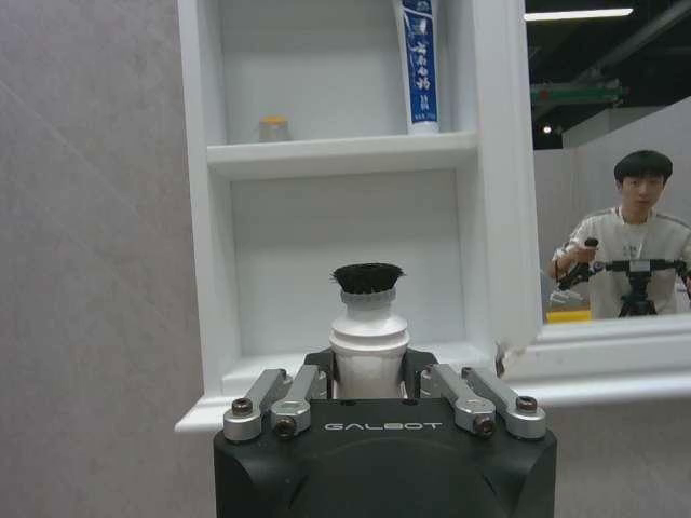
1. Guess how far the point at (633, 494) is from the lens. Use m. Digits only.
0.500
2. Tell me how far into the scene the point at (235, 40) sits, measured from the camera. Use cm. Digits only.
48.2
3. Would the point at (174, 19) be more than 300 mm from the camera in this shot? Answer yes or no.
yes
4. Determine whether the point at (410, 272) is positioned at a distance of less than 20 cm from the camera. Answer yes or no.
no
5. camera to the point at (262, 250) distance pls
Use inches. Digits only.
19.3
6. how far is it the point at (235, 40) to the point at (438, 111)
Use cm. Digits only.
24.6
